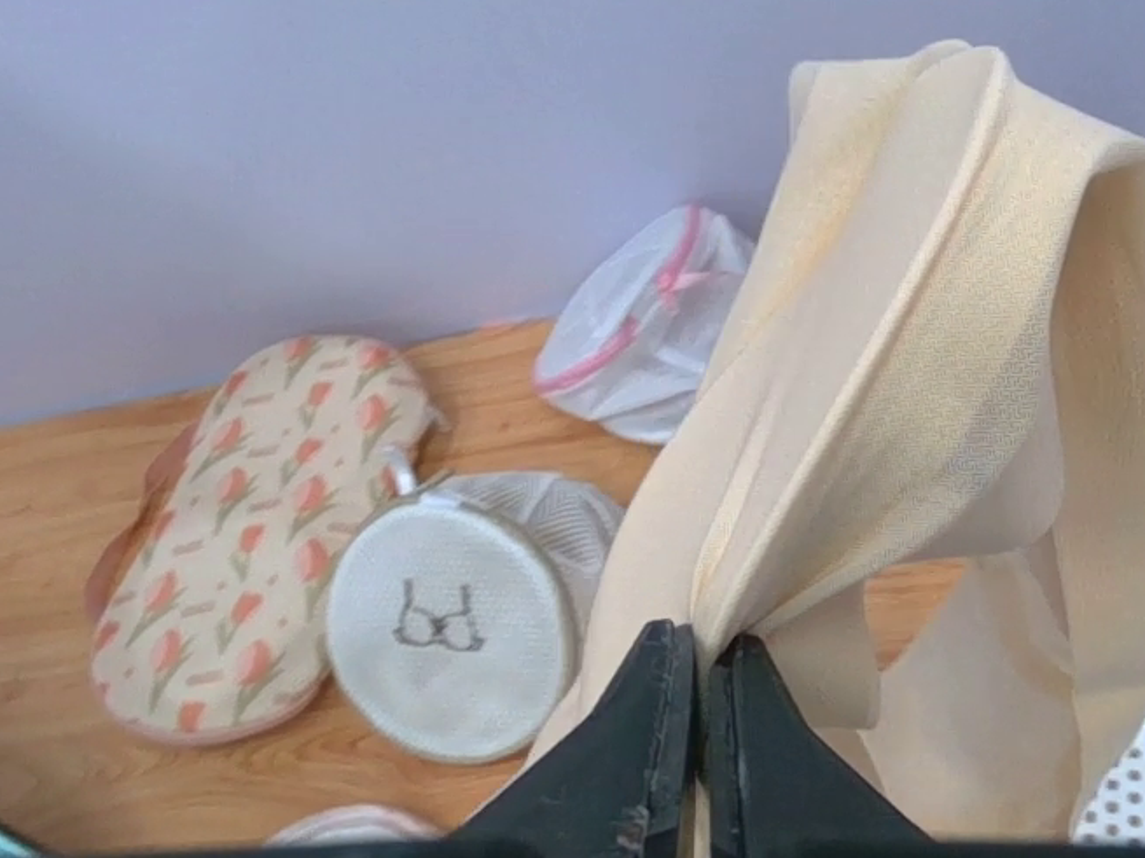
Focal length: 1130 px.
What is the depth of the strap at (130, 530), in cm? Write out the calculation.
Real size ~ 15.2 cm
Endpoints: (85, 612), (187, 427)
Size in the image = sqrt((187 - 85)**2 + (612 - 427)**2) = 211 px
Distance = focal length * real size / size in the image = 1130 * 15.2 / 211 = 81.4 cm
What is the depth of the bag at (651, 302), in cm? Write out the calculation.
Real size ~ 16.3 cm
Endpoints: (595, 421), (697, 206)
Size in the image = sqrt((697 - 595)**2 + (421 - 206)**2) = 238 px
Distance = focal length * real size / size in the image = 1130 * 16.3 / 238 = 77.4 cm
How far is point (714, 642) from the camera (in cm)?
13.4
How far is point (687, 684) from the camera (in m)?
0.118
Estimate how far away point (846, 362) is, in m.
0.140
